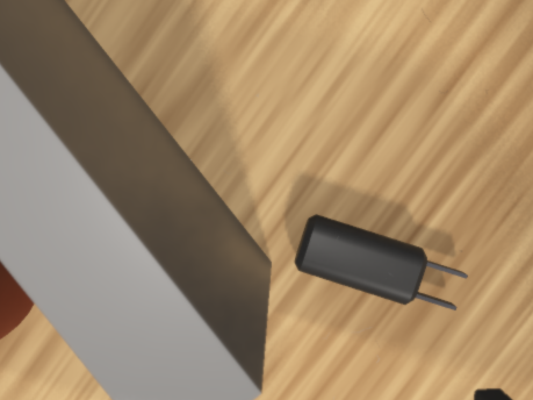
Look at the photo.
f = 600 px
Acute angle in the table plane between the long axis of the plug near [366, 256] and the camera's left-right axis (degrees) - 18°
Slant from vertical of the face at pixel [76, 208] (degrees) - 90°
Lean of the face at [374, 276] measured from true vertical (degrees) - 88°
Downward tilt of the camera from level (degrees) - 85°
